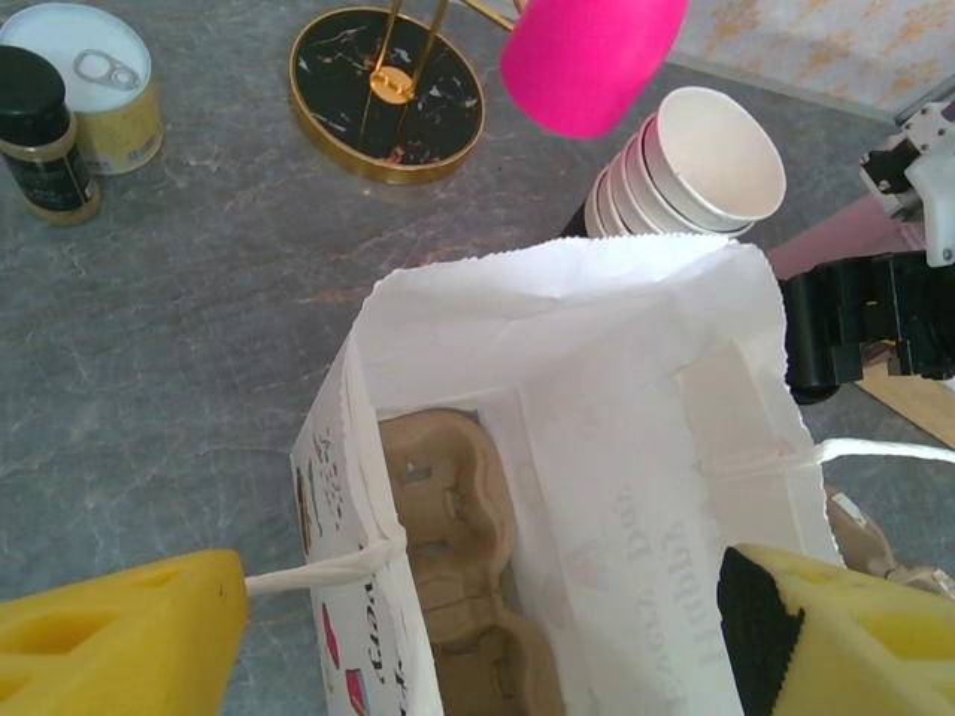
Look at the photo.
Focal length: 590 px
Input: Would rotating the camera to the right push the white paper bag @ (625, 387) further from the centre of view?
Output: No
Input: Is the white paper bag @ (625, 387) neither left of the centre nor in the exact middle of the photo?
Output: Yes
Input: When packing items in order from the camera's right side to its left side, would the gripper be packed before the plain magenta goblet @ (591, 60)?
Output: No
